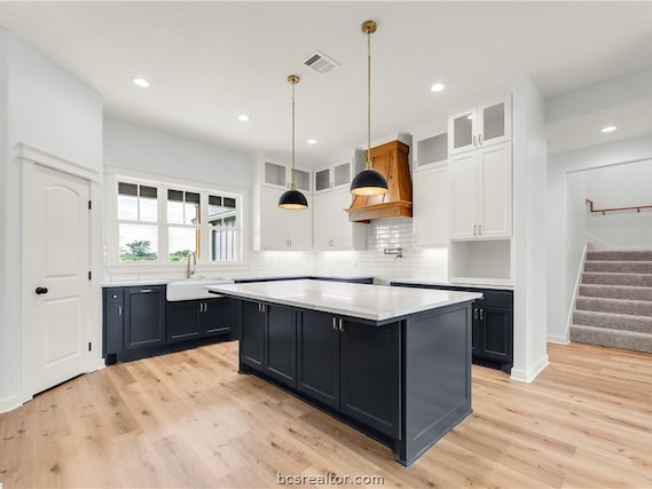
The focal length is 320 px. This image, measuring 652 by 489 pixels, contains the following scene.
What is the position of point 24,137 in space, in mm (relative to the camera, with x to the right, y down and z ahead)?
(-2625, -928, 2868)

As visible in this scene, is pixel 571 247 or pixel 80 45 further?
pixel 571 247

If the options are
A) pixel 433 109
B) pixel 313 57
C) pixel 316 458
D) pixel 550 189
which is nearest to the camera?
pixel 316 458

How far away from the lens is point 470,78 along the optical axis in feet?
10.9

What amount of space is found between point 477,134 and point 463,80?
657 millimetres

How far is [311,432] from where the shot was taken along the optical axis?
231cm

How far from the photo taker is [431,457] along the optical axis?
2016mm

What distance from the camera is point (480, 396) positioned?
2.89 m

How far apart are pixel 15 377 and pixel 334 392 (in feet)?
8.79

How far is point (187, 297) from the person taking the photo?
14.2 ft

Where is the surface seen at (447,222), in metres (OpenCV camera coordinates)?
(1.60, -0.28, 4.25)

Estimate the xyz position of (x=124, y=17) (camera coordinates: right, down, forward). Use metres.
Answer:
(-1.53, -1.72, 2.48)

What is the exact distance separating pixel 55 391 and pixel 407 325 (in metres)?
3.32

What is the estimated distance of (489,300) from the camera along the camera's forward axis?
355cm

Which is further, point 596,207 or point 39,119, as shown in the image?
point 596,207

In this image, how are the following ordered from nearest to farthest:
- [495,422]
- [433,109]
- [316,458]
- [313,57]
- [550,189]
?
[316,458] → [495,422] → [313,57] → [433,109] → [550,189]

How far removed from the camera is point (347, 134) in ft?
16.1

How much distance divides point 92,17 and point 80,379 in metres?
3.30

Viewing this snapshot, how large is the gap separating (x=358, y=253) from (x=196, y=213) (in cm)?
284

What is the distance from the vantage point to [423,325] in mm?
2114

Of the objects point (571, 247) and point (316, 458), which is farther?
point (571, 247)

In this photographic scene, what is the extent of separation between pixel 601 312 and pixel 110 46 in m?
6.92

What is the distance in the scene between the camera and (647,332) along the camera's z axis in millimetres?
4278
